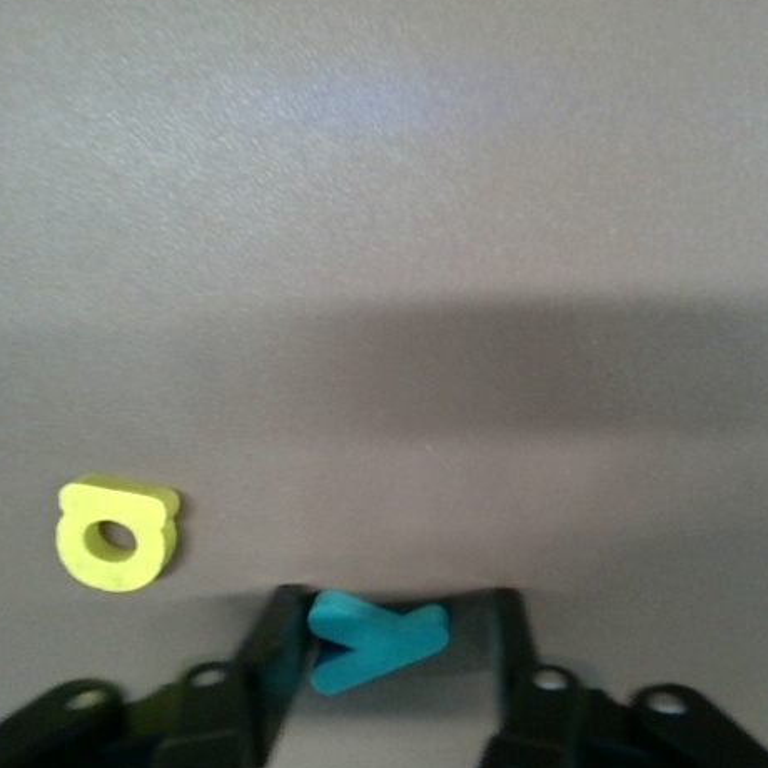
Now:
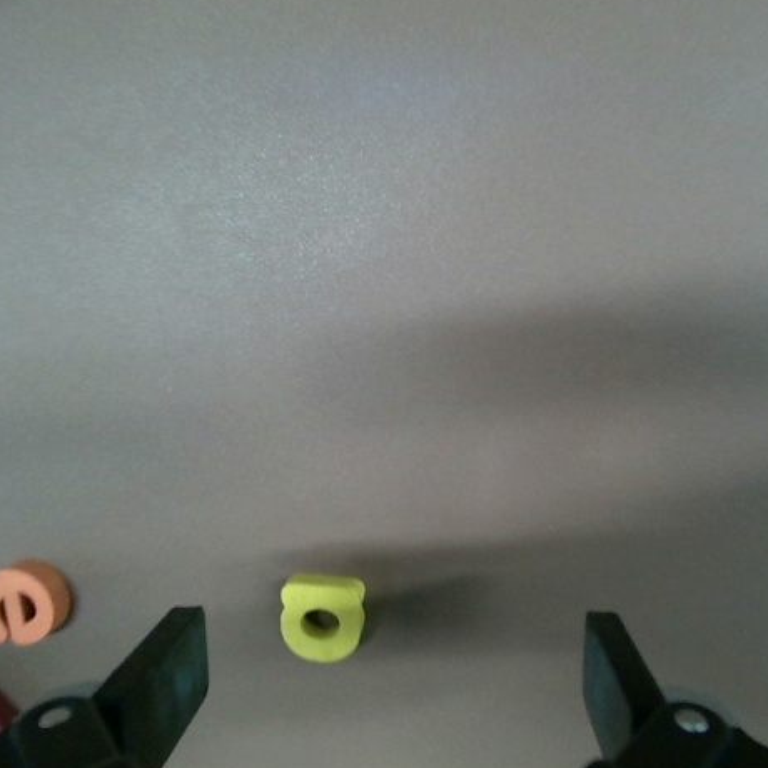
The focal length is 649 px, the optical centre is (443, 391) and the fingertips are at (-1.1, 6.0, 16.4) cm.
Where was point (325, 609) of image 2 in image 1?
[118, 521]
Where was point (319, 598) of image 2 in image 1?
[112, 506]
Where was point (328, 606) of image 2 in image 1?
[122, 518]
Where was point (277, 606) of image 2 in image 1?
[60, 513]
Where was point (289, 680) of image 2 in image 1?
[59, 607]
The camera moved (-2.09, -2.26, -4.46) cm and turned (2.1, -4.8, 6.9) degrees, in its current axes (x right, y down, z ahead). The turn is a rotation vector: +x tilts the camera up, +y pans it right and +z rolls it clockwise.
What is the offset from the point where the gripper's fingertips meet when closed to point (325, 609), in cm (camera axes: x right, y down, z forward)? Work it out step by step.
Match in image 1: (118, 521)
Lens distortion: small
Corrected for the turn = (118, 521) rotated by (-2.1, 4.8, -6.9) degrees = (199, 575)
Parallax in x = 199 - 325 = -126 px
Pixels from centre = 199 - 443 = -244 px
Depth = (focal length · move right - pixels from centre · move ahead) / parallax = (649 · (-2.09) - (-244) · (-4.46)) / (-126) = (-1356.41 - 1088.24) / (-126) = -2444.65 / (-126) = 19.4 cm
Right of the camera = (x - centre x) · depth / focal length = (325 - 443) · 19.4 / 649 = -3.5 cm
Down from the camera = (y - centre y) · depth / focal length = (609 - 391) · 19.4 / 649 = 6.5 cm
Offset = (right, down, depth) - fingertips = (-3.5, 6.5, 19.4) - (-1.1, 6.0, 16.4) = (-2.4, 0.5, 3.0) cm
If I closed now, would that point be between the fingertips? no
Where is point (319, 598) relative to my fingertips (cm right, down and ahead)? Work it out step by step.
Match in image 1: (112, 506)
Lens distortion: small
Corrected for the turn = (112, 506) rotated by (-2.1, 4.8, -6.9) degrees = (192, 561)
Parallax in x = 192 - 319 = -127 px
Pixels from centre = 192 - 443 = -251 px
Depth = (focal length · move right - pixels from centre · move ahead) / parallax = (649 · (-2.09) - (-251) · (-4.46)) / (-127) = (-1356.41 - 1119.46) / (-127) = -2475.87 / (-127) = 19.5 cm
Right of the camera = (x - centre x) · depth / focal length = (319 - 443) · 19.5 / 649 = -3.7 cm
Down from the camera = (y - centre y) · depth / focal length = (598 - 391) · 19.5 / 649 = 6.2 cm
Offset = (right, down, depth) - fingertips = (-3.7, 6.2, 19.5) - (-1.1, 6.0, 16.4) = (-2.6, 0.2, 3.1) cm
If I closed now, would that point be between the fingertips? no
